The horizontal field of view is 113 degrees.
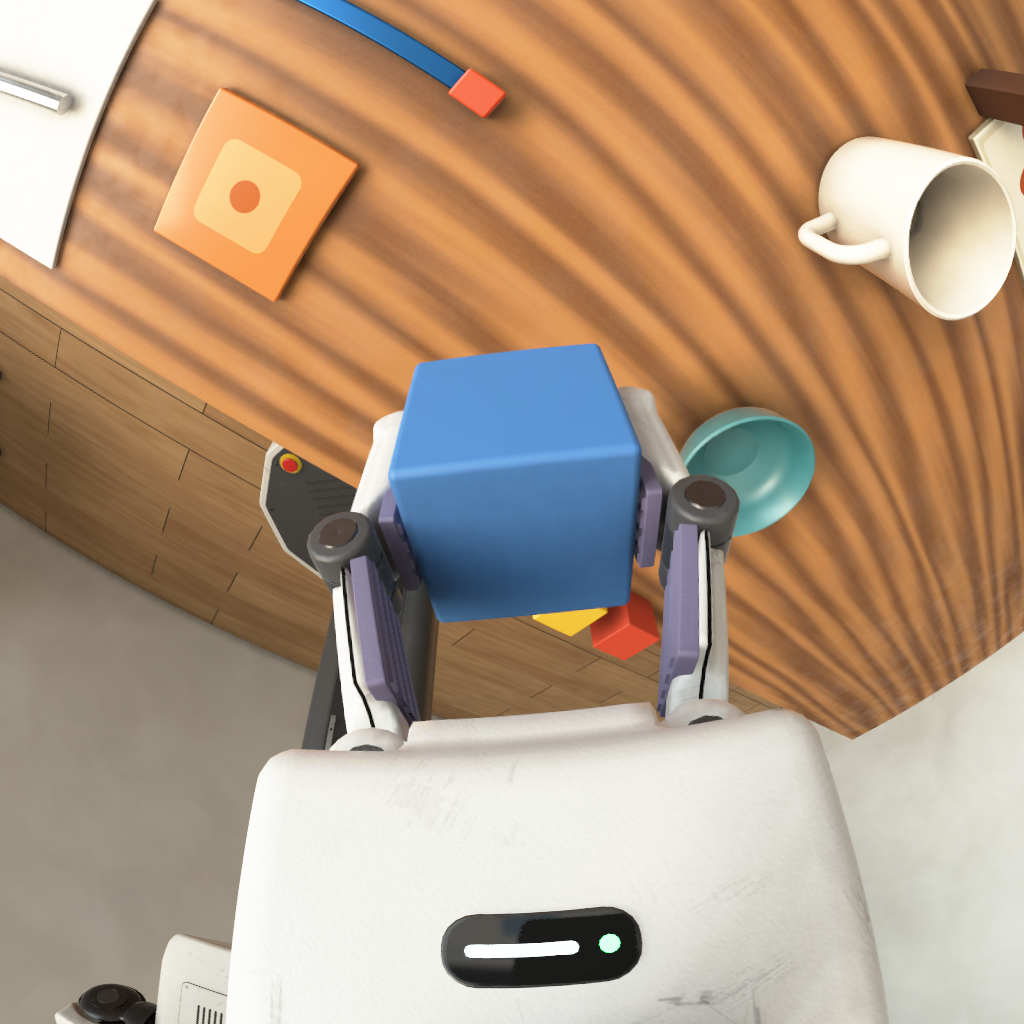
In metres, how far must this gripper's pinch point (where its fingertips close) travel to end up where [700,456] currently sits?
0.31

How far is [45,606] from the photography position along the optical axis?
1.32m

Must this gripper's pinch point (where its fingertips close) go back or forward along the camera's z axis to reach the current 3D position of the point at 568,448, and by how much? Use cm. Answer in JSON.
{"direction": "back", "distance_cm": 3.8}

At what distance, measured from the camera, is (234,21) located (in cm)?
17.9

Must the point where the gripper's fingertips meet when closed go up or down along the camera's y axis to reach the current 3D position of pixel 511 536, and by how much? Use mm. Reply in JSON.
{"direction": "down", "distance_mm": 18}

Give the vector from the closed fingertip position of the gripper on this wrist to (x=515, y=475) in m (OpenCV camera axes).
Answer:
(-0.001, 0.006, -0.036)

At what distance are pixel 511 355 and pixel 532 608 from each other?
0.212 feet

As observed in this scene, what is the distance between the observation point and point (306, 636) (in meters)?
1.84

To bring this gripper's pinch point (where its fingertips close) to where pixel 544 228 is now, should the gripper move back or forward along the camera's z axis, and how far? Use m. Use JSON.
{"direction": "forward", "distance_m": 0.154}

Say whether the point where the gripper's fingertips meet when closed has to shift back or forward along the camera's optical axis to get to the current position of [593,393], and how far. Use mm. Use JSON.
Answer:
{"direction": "back", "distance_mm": 23}

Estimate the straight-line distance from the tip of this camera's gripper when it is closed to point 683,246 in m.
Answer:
0.25

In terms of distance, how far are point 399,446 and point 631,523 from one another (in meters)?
0.05

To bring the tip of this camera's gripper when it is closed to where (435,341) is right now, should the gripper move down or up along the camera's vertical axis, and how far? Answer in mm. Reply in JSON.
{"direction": "up", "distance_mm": 104}

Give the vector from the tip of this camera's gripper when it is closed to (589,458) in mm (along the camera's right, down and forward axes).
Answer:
(13, 3, -38)

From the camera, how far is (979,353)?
1.072 ft

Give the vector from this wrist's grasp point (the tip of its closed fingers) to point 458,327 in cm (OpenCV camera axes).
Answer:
(-3.8, -11.1, 19.9)

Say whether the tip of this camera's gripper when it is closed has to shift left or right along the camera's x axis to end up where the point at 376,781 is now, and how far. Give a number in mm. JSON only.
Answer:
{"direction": "left", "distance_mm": 17}

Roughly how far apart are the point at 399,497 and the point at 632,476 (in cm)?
4.6

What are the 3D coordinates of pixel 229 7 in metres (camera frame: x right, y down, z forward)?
(-0.168, -0.300, 0.171)

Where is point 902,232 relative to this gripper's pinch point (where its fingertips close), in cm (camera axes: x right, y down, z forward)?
(20.1, -13.2, 5.3)
